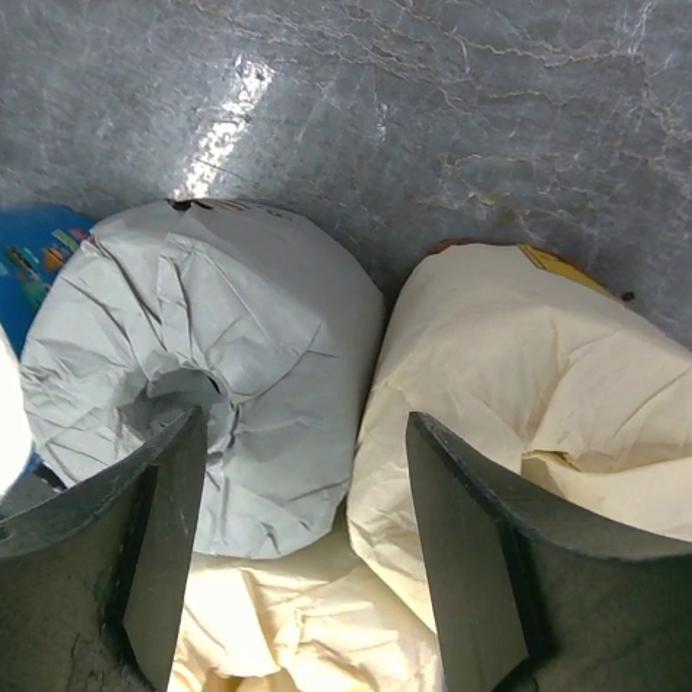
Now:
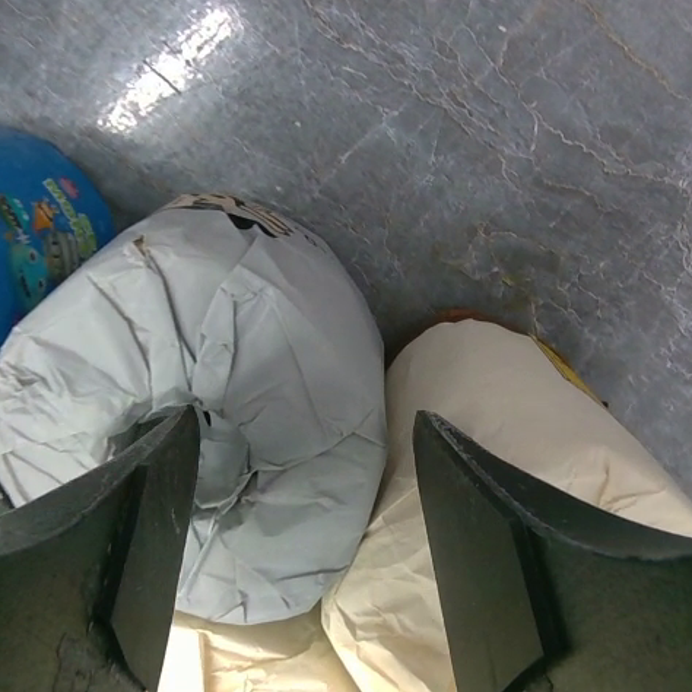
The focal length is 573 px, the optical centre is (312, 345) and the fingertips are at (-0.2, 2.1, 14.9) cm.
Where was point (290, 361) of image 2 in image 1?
[235, 301]
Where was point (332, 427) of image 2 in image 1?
[287, 350]
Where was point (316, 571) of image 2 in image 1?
[319, 488]
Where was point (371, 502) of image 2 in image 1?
[351, 415]
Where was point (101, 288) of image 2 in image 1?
[74, 284]
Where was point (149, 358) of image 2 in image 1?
[126, 331]
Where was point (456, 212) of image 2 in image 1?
[415, 153]
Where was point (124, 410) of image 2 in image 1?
[120, 381]
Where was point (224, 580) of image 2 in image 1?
[248, 517]
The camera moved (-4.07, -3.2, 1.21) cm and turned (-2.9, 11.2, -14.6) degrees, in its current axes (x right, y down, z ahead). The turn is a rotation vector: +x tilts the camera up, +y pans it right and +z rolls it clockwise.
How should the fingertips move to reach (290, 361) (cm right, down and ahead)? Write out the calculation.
In image 1: (235, 301)
Lens distortion: small
Corrected for the turn = (235, 301) rotated by (2.9, -11.2, 14.6) degrees = (135, 236)
Parallax in x = 135 - 290 = -155 px
Pixels from centre = 135 - 312 = -177 px
Depth = (focal length * move right - pixels from centre * move ahead) / parallax = (573 * (-4.07) - (-177) * 1.21) / (-155) = (-2332.11 - (-214.17)) / (-155) = -2117.94 / (-155) = 13.7 cm
Right of the camera = (x - centre x) * depth / focal length = (290 - 312) * 13.7 / 573 = -0.5 cm
Down from the camera = (y - centre y) * depth / focal length = (361 - 345) * 13.7 / 573 = 0.4 cm
Offset = (right, down, depth) - fingertips = (-0.5, 0.4, 13.7) - (-0.2, 2.1, 14.9) = (-0.3, -1.7, -1.2) cm
Is that point where the fingertips would close? no
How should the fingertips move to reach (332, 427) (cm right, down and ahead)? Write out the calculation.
In image 1: (287, 350)
Lens distortion: small
Corrected for the turn = (287, 350) rotated by (2.9, -11.2, 14.6) degrees = (177, 300)
Parallax in x = 177 - 332 = -155 px
Pixels from centre = 177 - 312 = -135 px
Depth = (focal length * move right - pixels from centre * move ahead) / parallax = (573 * (-4.07) - (-135) * 1.21) / (-155) = (-2332.11 - (-163.35)) / (-155) = -2168.76 / (-155) = 14.0 cm
Right of the camera = (x - centre x) * depth / focal length = (332 - 312) * 14.0 / 573 = 0.5 cm
Down from the camera = (y - centre y) * depth / focal length = (427 - 345) * 14.0 / 573 = 2.0 cm
Offset = (right, down, depth) - fingertips = (0.5, 2.0, 14.0) - (-0.2, 2.1, 14.9) = (0.7, -0.1, -0.9) cm
Is that point where the fingertips would close? yes
